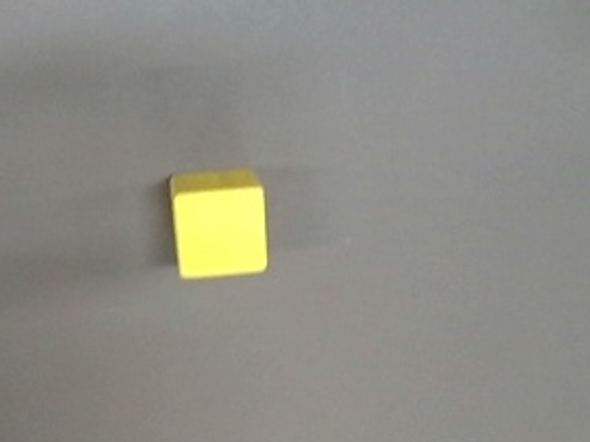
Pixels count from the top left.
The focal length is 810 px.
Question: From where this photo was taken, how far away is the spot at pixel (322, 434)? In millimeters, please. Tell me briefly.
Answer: Roughly 552 mm.

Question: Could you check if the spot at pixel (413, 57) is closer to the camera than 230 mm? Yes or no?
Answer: No

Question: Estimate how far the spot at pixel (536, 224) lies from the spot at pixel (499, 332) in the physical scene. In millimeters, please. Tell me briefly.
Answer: About 76 mm, straight-line.

